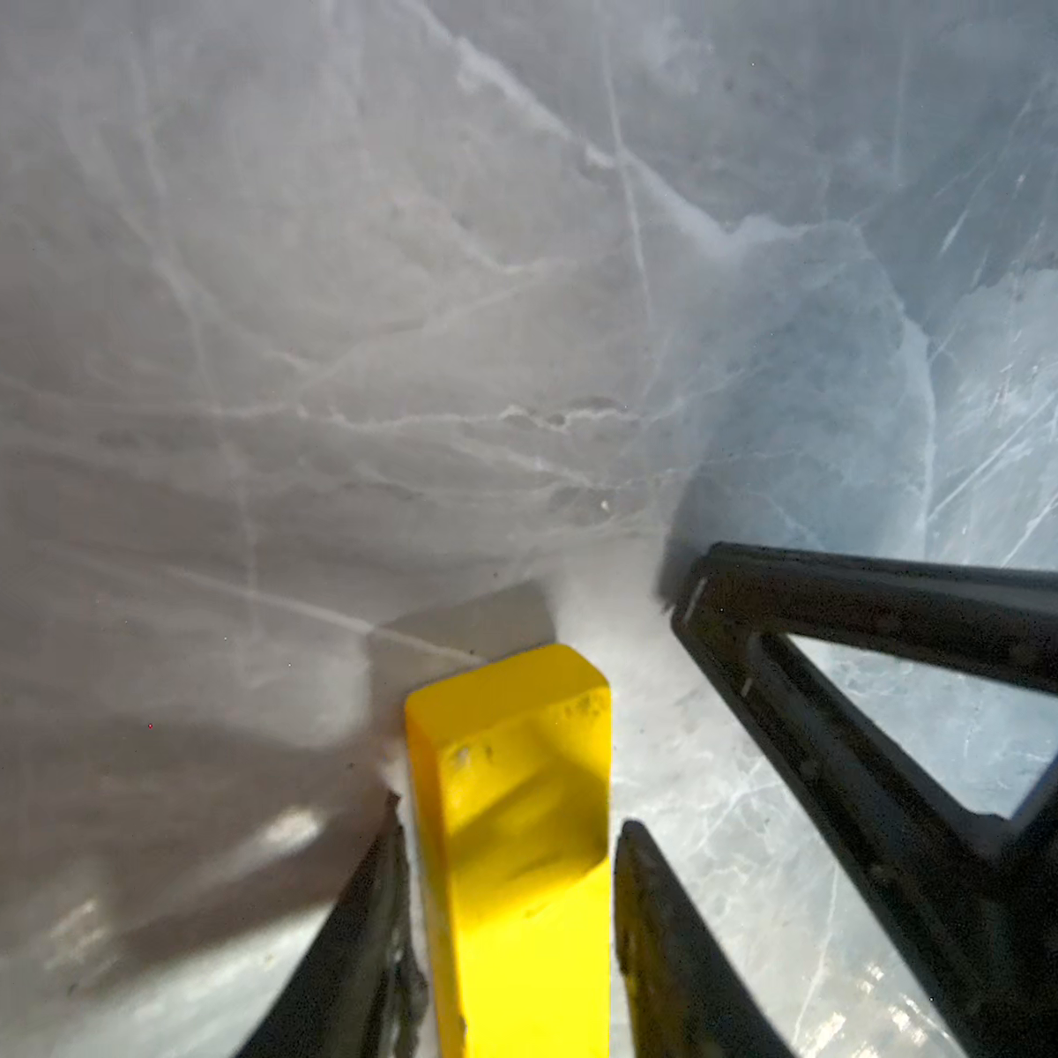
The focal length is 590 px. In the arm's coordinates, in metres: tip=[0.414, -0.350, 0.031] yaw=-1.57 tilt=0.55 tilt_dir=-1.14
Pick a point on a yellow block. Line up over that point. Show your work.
Yellow block: pixel (509, 729)
Where the gripper would land: (519, 856)
Gap right in the picture ≈ -0.003 m
Gap up in the picture ≈ 0.024 m
Picture right, in the arm's axes = (cos(yaw), sin(yaw)) = (cos(-1.57), sin(-1.57)) = (0.001, -1.000)
Picture up, in the arm's axes = (-sin(yaw), cos(yaw)) = (1.000, 0.001)
Move = gap right × picture right + gap up × picture up = -0.003 × (0.001, -1.000) + 0.024 × (1.000, 0.001) = (0.024, 0.003) m
New position = tip + move = (0.414, -0.350) + (0.024, 0.003) = (0.438, -0.347) m
Length of the move = √(0.024² + 0.003²) = 0.024 m
Lined up already (within 0.02 m)? 0.024 ≥ 0.02, so no
